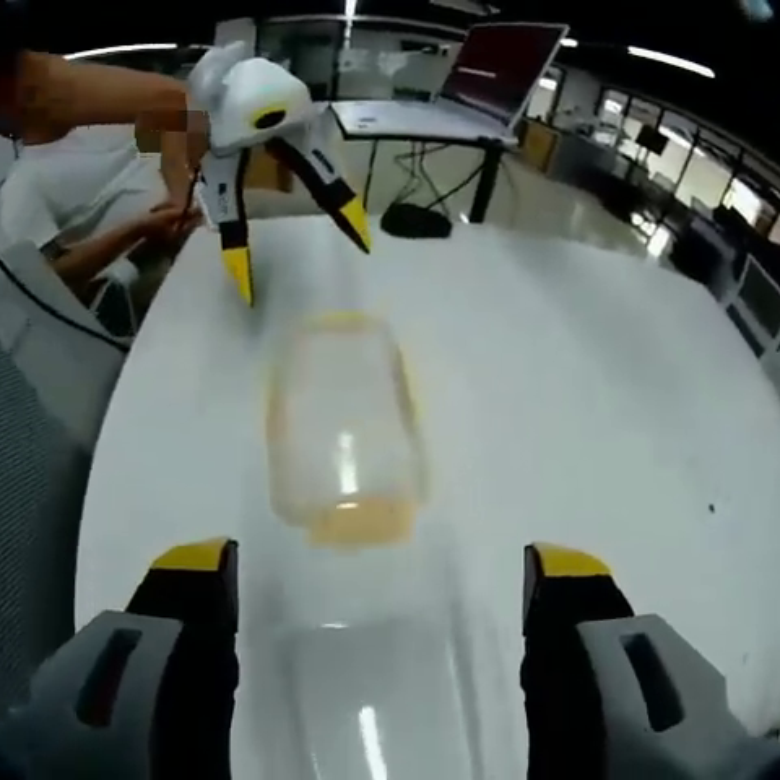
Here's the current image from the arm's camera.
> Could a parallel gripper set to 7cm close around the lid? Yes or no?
No
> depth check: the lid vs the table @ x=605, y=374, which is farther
The table
